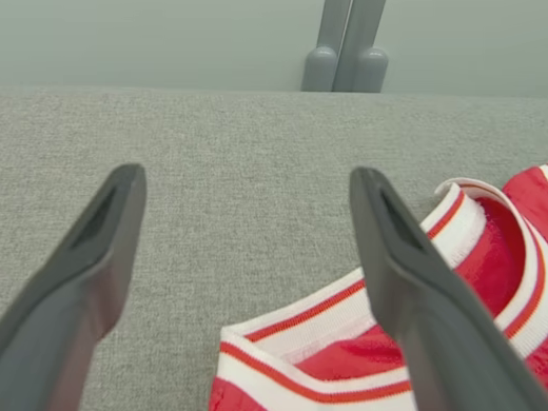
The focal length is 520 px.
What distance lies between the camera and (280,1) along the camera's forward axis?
57.8cm

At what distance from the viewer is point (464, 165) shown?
11.82 inches

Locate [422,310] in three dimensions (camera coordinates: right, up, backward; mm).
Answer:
(21, -15, -77)

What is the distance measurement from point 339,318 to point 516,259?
0.080m

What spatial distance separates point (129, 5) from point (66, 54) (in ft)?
0.338

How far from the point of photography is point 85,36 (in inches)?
22.74

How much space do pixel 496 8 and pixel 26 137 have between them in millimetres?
564

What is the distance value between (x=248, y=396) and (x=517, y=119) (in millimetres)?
280

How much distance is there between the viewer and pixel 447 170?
0.969ft

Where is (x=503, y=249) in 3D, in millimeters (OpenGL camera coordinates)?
(97, -18, -229)

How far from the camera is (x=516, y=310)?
198mm

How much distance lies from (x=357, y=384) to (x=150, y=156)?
157 millimetres

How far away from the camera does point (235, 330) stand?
0.604 feet

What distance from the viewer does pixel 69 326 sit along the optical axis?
71 millimetres

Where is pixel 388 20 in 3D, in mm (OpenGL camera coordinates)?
(137, 224, -614)

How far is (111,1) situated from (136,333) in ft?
1.531

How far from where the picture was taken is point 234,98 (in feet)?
1.115

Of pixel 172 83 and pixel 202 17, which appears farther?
pixel 172 83

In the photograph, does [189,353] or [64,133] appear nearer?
[189,353]

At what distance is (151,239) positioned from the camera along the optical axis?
0.767 feet

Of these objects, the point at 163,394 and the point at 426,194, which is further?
the point at 426,194

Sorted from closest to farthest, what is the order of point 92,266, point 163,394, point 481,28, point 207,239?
1. point 92,266
2. point 163,394
3. point 207,239
4. point 481,28

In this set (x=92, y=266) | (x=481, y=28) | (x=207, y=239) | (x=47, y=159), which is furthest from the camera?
(x=481, y=28)
